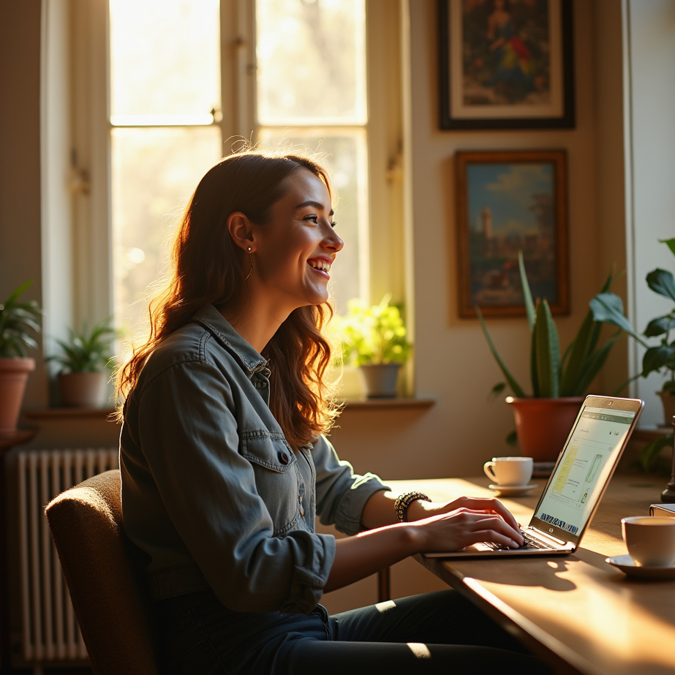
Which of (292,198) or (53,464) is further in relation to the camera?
(53,464)

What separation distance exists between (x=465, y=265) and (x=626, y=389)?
0.72 meters

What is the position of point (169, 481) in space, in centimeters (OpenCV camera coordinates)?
(-24, 21, 113)

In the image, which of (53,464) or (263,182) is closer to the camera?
(263,182)

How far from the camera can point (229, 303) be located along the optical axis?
145cm

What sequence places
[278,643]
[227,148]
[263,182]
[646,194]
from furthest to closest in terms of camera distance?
[227,148] → [646,194] → [263,182] → [278,643]

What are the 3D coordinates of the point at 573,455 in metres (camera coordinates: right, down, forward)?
(0.42, 0.21, 1.39)

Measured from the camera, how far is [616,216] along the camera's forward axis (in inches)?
109

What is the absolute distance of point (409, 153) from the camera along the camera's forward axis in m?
2.96

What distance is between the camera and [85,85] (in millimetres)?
3194

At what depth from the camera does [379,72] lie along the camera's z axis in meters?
3.18

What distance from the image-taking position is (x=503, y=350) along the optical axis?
2.94 meters

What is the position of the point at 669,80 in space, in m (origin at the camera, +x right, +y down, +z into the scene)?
(1.13, -0.88, 2.63)

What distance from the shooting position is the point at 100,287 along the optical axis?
321 centimetres

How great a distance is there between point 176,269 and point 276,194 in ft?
0.80

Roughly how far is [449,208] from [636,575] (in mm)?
2034

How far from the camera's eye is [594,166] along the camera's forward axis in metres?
2.94

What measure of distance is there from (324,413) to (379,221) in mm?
1679

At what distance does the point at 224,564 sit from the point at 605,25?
2.54 meters

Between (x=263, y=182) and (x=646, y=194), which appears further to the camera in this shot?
(x=646, y=194)

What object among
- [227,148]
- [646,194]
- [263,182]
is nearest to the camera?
[263,182]

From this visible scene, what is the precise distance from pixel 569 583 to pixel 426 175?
209 cm

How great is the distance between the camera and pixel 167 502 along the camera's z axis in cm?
114
